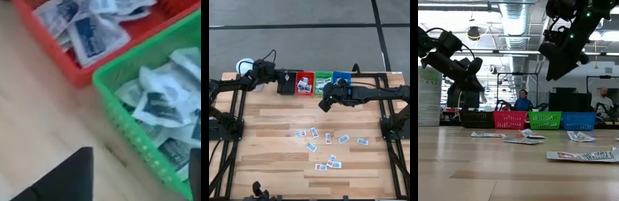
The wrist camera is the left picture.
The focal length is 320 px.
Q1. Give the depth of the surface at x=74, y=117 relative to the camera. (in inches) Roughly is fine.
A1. 11 inches

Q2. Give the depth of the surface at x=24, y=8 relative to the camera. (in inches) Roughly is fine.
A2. 10 inches

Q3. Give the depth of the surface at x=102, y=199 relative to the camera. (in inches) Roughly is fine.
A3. 10 inches

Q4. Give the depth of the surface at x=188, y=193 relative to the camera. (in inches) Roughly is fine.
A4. 8 inches

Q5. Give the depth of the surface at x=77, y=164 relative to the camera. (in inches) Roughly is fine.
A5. 4 inches

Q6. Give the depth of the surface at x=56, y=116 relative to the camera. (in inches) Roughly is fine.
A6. 11 inches

